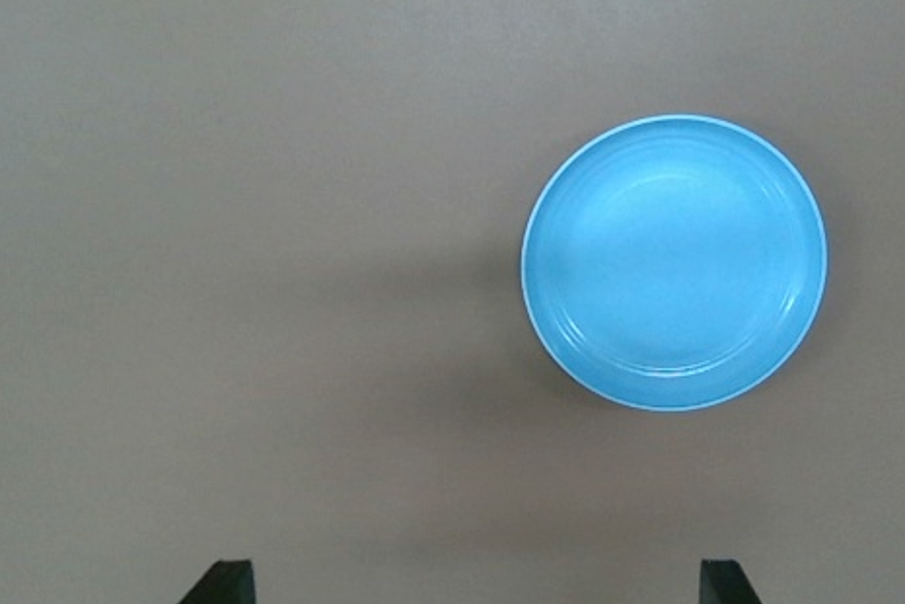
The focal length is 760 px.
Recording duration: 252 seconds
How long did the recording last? The recording lasted 252 seconds.
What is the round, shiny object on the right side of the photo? A blue plate
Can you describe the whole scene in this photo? A round, glossy blue plate sits on the right side of a plain grey-brown surface, with soft shadows spreading to its left. The dark tips of a gripper show at the bottom edge, and the rest of the surface is empty.
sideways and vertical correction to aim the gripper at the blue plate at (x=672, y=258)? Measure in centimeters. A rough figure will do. Right by 11 cm / up by 5 cm.
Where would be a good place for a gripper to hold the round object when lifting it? By its raised rim
